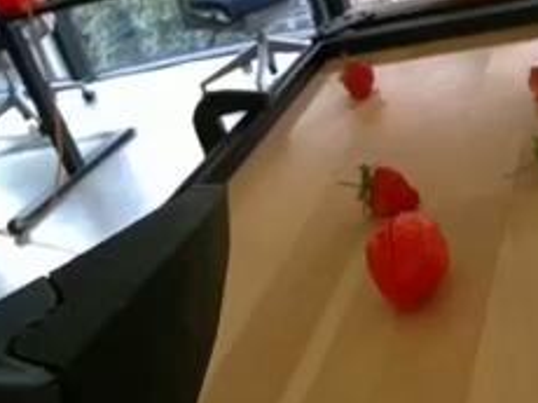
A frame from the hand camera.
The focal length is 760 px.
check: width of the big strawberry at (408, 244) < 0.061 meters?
yes
